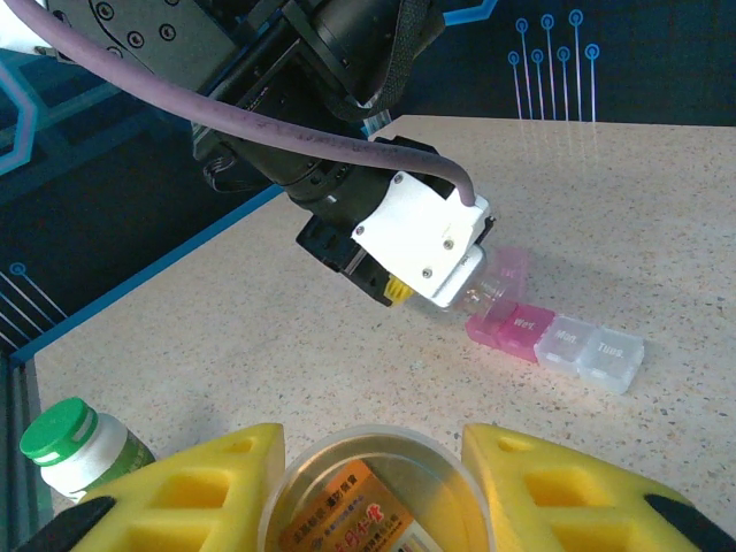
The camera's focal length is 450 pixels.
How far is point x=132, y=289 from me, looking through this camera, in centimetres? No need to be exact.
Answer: 66 cm
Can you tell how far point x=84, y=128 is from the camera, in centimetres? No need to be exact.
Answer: 61 cm
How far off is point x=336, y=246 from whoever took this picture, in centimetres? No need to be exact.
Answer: 30 cm
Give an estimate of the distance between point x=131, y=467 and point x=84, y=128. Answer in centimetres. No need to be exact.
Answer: 52 cm
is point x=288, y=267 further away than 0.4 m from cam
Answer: yes
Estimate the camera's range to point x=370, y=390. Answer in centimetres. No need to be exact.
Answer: 35 cm
